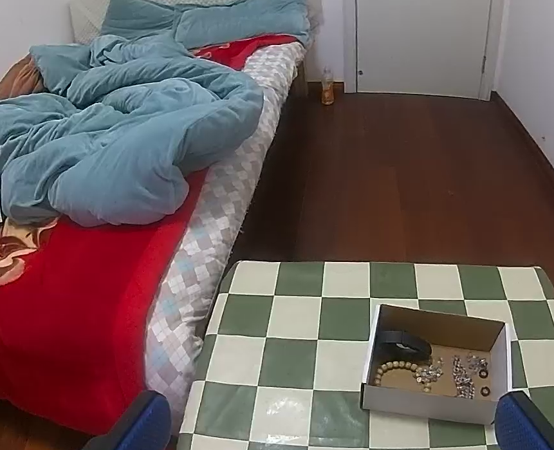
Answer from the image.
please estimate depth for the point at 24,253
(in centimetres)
74.1
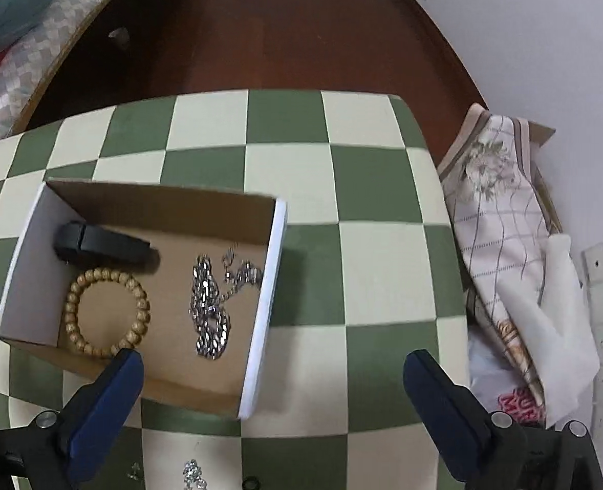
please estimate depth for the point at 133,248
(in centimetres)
20.3
